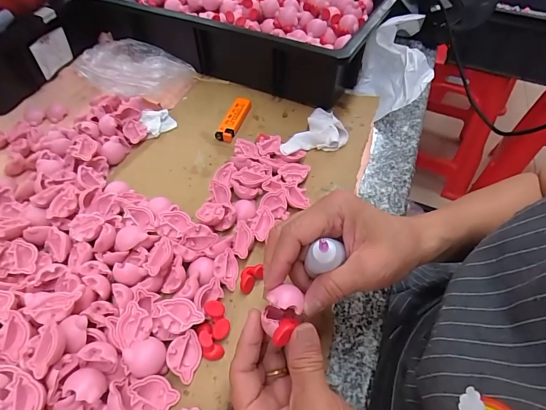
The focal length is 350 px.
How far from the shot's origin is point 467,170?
4.473 ft

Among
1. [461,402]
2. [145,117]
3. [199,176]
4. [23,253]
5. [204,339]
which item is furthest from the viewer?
[145,117]

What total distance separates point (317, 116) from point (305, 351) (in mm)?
314

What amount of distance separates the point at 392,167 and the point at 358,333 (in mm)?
223

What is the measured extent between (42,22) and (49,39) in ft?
0.097

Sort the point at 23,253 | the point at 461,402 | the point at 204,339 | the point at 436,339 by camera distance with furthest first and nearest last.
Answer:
the point at 23,253
the point at 204,339
the point at 436,339
the point at 461,402

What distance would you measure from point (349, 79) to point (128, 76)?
31.1cm

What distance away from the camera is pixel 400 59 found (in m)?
0.518

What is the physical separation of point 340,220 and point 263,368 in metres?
0.128

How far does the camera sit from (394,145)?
0.469m

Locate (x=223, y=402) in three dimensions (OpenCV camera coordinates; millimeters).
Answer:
(-38, 151, 267)

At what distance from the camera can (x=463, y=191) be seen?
141.6 cm

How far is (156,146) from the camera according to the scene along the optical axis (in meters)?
0.444

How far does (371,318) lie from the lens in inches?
12.32

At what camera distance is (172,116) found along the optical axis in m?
0.482

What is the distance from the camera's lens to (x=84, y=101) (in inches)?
20.58

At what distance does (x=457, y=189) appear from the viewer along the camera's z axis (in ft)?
4.651

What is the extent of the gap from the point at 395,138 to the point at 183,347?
0.374 meters

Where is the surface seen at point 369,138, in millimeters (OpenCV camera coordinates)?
(130, -90, 473)

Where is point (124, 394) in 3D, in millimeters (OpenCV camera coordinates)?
(-107, 137, 251)

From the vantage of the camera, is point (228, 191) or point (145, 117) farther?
point (145, 117)

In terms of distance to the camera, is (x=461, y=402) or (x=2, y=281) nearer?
(x=461, y=402)

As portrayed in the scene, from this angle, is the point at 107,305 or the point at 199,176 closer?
the point at 107,305
